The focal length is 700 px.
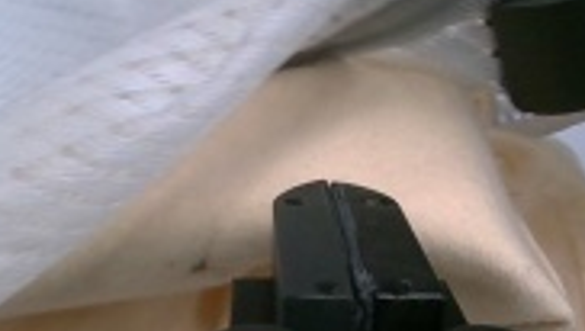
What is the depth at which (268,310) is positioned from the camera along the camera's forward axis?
0.305ft

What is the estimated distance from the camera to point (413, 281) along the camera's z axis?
3.31 inches

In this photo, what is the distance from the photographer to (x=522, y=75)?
0.11m

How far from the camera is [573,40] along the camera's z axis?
107 mm

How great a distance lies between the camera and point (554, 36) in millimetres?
108

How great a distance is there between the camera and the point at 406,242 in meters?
0.09

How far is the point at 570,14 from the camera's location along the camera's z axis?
105 millimetres

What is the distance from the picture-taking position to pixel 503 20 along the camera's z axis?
0.366ft
